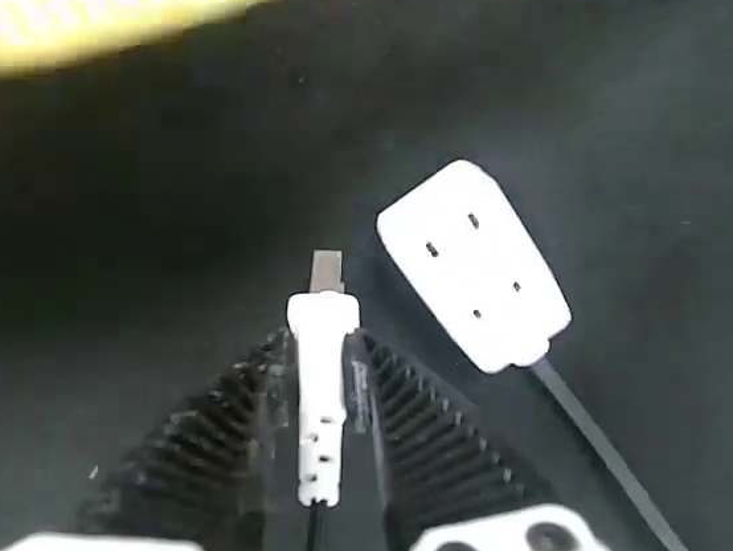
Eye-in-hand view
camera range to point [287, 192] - 15 centimeters
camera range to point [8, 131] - 14 centimeters
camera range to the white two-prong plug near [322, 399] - 12 centimeters
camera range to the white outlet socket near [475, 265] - 15 centimeters
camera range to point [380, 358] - 12 centimeters
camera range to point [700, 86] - 15 centimeters
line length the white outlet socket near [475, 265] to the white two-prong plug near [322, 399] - 5 centimeters
